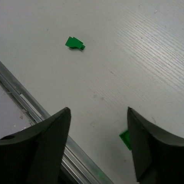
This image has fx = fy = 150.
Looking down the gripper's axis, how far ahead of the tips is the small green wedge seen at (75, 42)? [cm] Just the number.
17.5
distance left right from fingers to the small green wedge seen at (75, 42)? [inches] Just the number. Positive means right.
-2.1
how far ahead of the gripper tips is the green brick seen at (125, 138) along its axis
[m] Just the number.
0.023
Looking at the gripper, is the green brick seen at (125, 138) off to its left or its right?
right
